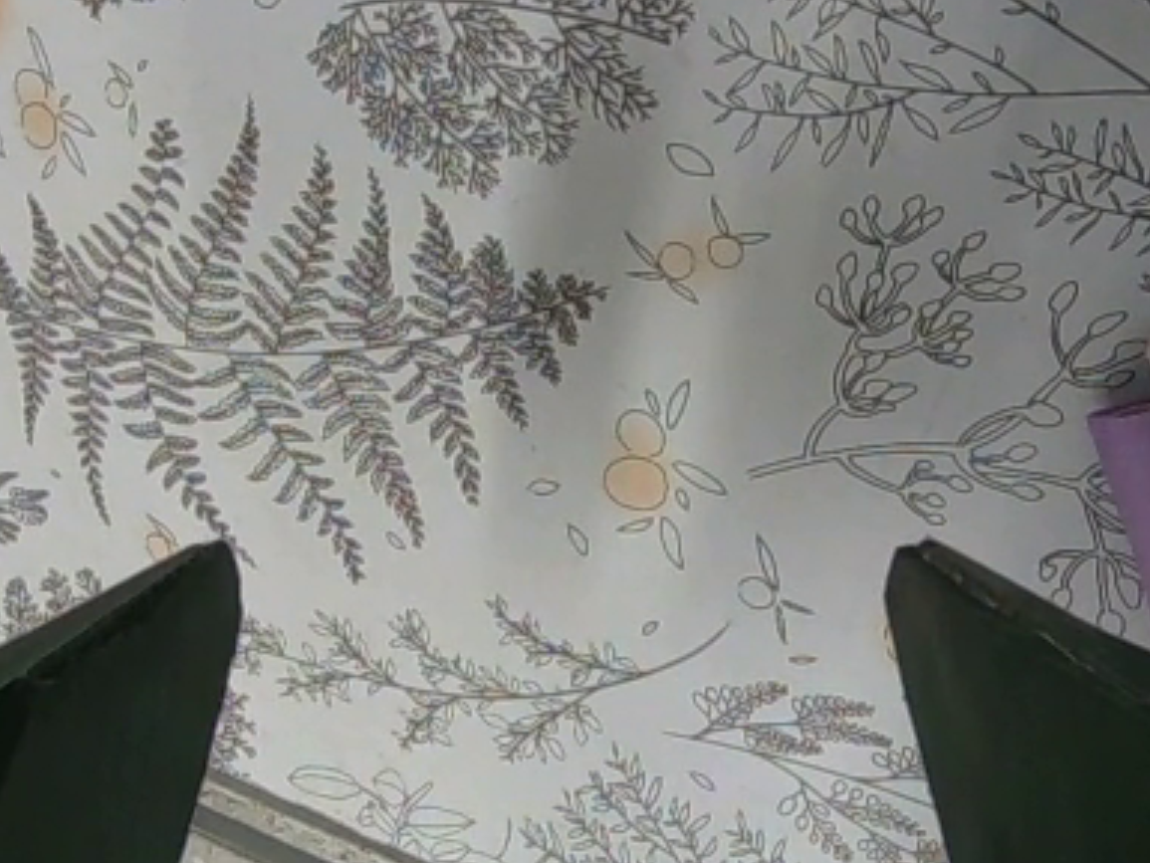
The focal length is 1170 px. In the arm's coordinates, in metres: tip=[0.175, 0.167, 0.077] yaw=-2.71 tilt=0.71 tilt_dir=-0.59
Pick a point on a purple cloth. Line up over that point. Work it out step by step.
Purple cloth: pixel (1133, 437)
Where the gripper would land: (728, 410)
Error right in the picture ~ 0.066 m
Error up in the picture ~ 0.006 m (measured parallel to the ground, though from here the point appears below the landing spot)
Picture right, in the arm's axes = (cos(yaw), sin(yaw)) = (cos(-2.71), sin(-2.71)) = (-0.908, -0.418)
Picture up, in the arm's axes = (-sin(yaw), cos(yaw)) = (0.418, -0.908)
Move = error right * picture right + error up * picture up = 0.066 * (-0.908, -0.418) + 0.006 * (0.418, -0.908) = (-0.057, -0.033) m
Goal = tip + move = (0.175, 0.167) + (-0.057, -0.033) = (0.118, 0.134) m
Length of the move = sqrt((-0.057)**2 + (-0.033)**2) = 0.066 m
Lined up to begin with (within 0.02 m)? 0.066 >= 0.02, so no
